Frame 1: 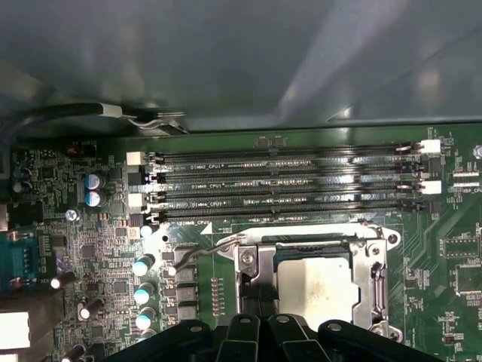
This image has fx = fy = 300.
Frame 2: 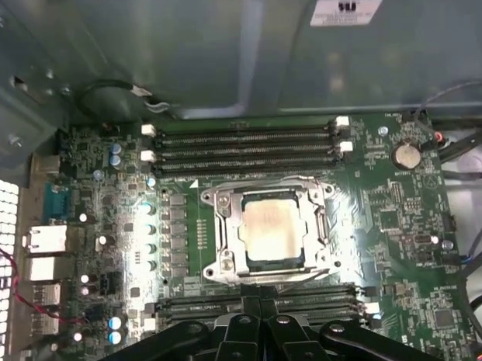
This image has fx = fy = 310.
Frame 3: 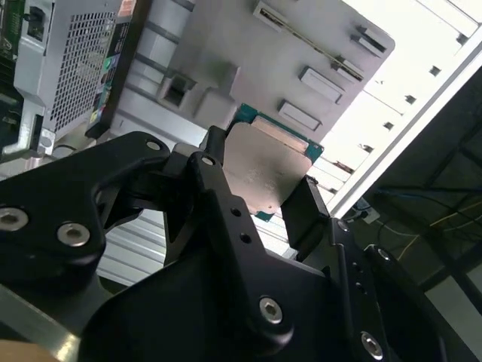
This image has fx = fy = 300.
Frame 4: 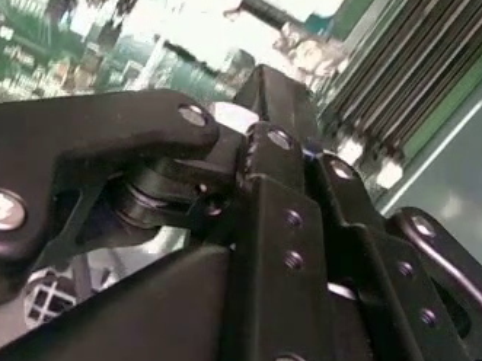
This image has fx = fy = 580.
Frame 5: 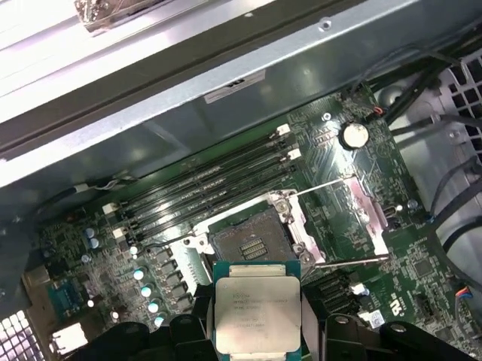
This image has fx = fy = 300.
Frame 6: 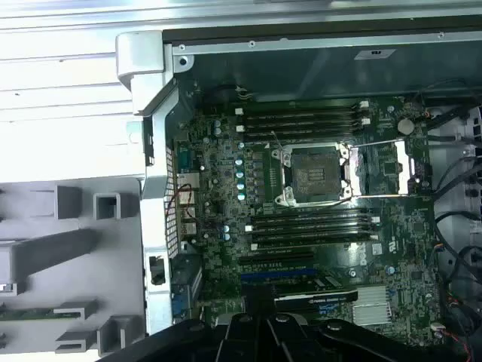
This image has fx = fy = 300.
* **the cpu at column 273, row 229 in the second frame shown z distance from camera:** 0.225 m.
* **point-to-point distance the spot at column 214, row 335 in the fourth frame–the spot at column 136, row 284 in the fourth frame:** 0.012 m.
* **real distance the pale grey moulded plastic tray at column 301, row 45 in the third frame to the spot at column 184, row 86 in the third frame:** 0.146 m.
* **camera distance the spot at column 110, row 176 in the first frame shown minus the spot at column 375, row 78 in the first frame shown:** 0.073 m.
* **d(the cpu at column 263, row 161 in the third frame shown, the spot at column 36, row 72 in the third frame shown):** 0.182 m.
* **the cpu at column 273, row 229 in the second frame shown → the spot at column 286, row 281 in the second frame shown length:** 0.039 m.
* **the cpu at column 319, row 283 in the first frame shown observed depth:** 0.160 m.
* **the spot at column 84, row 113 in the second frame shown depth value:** 0.210 m.
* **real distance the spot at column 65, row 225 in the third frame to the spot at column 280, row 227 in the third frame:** 0.445 m.
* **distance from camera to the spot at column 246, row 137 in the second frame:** 0.247 m.
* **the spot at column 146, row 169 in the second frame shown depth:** 0.221 m.
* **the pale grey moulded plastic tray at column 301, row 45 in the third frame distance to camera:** 0.342 m.
